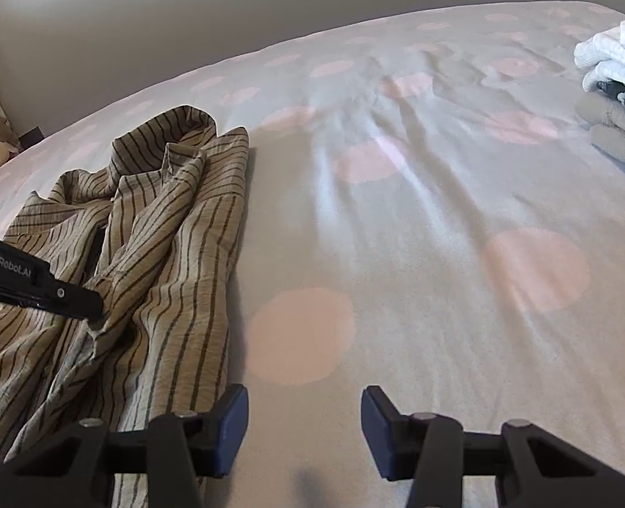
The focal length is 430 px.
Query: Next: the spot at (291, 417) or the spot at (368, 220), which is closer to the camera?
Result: The spot at (291, 417) sits closer.
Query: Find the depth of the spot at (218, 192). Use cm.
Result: 38.3 centimetres.
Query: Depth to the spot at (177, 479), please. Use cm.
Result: That's 6.7 centimetres.
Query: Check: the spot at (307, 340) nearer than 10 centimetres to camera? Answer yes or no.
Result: no
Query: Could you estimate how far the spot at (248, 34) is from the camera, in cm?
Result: Maybe 151.8 centimetres.
